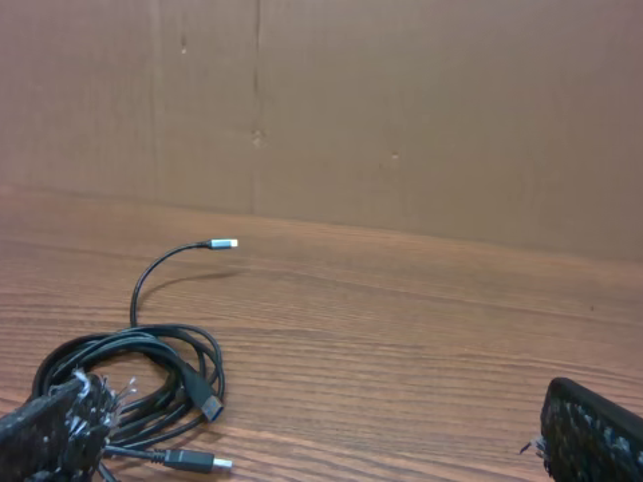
Measured from the camera, the spot at (363, 174) is 61cm away.
The segment joining the spot at (205, 355) and the spot at (363, 174) has a length of 34cm.
The real-world distance between the spot at (507, 67) and the spot at (232, 438) is approximately 51cm.
Measured from the camera, the spot at (507, 67) is 53cm away.
In camera coordinates, the spot at (251, 67) has a depth of 57cm.
Given the spot at (202, 103) and the spot at (232, 438), the farther one from the lens is the spot at (202, 103).
